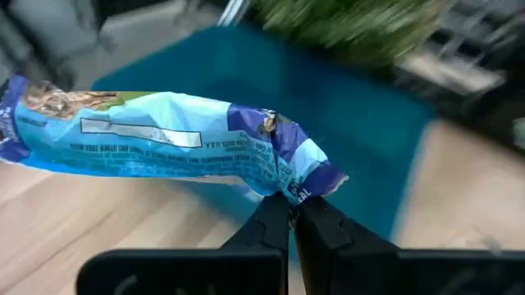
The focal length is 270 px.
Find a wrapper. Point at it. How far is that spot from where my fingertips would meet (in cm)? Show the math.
Where the fingertips would meet: pixel (289, 193), depth ≈ 10.9 cm
Wrapper: pixel (123, 134), depth ≈ 9.6 cm
Forward = object depth − fingertip depth = 9.6 − 10.9 = -1.3 cm
Right of the fingertips ≈ -6.1 cm
Down from the fingertips ≈ -2.3 cm
Straight-line distance = √(forward² + right² + down²) = √((-1.3)² + (-6.1)² + (-2.3)²) = 6.6 cm
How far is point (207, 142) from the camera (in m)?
0.097
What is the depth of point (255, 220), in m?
0.072
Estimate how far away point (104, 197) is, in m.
0.214
